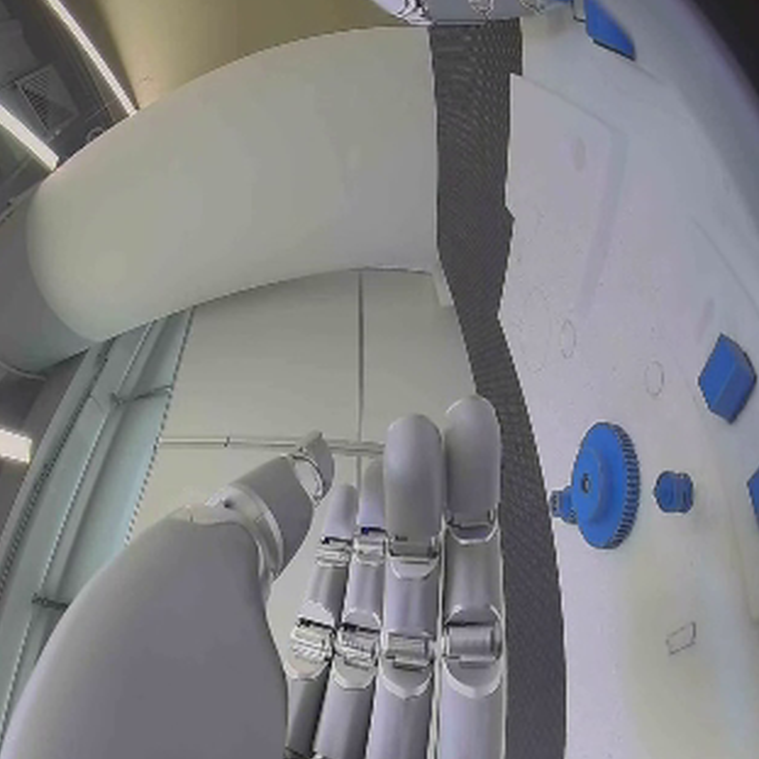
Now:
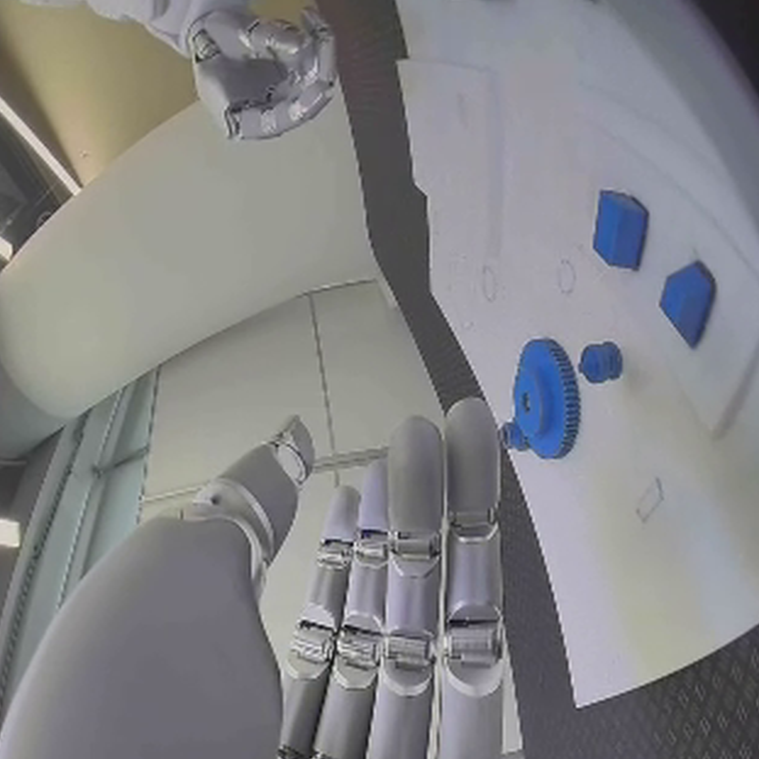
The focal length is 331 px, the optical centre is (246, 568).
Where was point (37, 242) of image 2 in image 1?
[85, 158]
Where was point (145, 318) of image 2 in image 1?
[187, 256]
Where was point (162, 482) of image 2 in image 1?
[182, 425]
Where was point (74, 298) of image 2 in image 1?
[116, 221]
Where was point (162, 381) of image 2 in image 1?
[195, 323]
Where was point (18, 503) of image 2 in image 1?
[32, 418]
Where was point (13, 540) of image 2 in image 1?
[24, 455]
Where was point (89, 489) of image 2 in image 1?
[106, 416]
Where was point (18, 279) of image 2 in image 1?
[60, 193]
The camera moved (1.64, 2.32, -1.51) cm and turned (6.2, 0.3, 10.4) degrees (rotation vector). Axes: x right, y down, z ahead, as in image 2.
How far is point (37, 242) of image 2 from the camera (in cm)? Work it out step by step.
Match in image 1: (85, 158)
Lens distortion: too large to triangulate
Estimated depth ≈ 96.5 cm
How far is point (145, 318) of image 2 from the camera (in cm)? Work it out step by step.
Match in image 1: (187, 256)
Lens distortion: too large to triangulate
Estimated depth ≈ 128.9 cm
